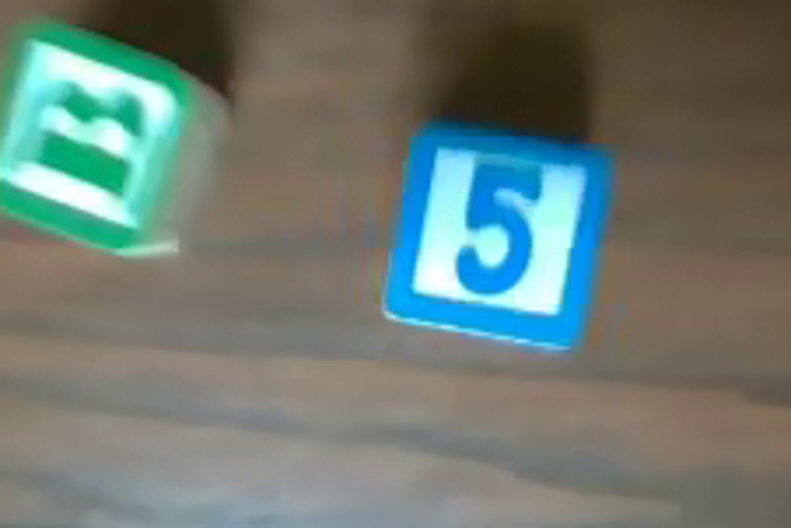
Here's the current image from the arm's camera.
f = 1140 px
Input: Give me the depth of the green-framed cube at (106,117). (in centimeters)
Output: 17.8 centimeters
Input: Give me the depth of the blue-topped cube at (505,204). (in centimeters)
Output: 17.2 centimeters
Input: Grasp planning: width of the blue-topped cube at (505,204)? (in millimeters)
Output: 30 millimeters
